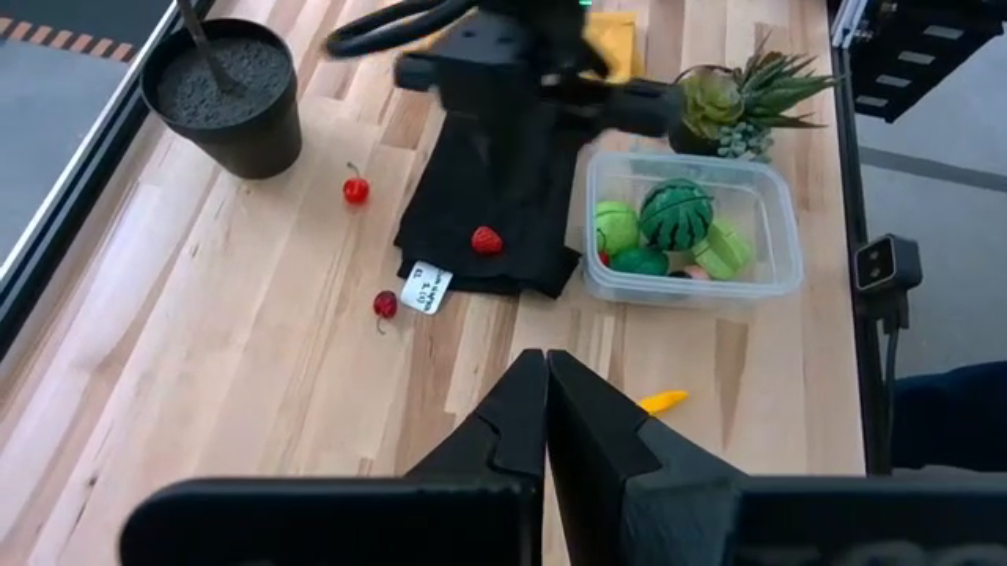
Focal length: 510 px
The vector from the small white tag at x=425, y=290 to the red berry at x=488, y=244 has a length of 0.070 metres.
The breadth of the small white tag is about 0.036 metres.
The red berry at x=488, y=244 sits 0.464 metres from the camera.
